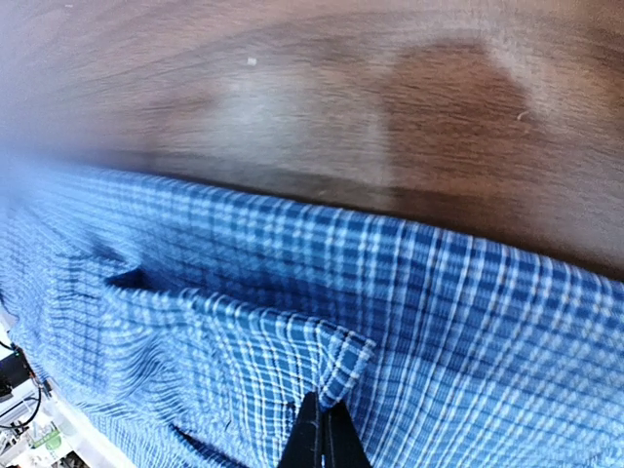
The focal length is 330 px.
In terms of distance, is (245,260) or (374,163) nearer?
(374,163)

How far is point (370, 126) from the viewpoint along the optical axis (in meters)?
0.09

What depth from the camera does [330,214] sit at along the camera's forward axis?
0.09m

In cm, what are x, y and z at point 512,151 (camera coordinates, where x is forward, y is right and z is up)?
(7.3, 5.0, 2.1)

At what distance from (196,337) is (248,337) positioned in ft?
0.10

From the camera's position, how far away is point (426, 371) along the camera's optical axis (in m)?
0.10

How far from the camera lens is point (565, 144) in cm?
6.7

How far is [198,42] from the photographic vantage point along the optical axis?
99 millimetres

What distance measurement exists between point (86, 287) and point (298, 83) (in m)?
0.15

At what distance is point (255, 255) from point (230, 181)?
0.03 m

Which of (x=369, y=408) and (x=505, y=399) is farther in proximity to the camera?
(x=369, y=408)

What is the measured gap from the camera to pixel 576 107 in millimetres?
62

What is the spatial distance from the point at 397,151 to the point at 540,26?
2.12 inches

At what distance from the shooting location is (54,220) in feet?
0.57

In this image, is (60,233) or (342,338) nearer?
(342,338)

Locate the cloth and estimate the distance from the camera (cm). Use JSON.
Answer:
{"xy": [341, 361], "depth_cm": 9.6}

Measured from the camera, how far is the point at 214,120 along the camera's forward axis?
0.347ft

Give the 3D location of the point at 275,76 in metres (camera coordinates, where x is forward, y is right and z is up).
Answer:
(0.093, -0.013, 0.047)
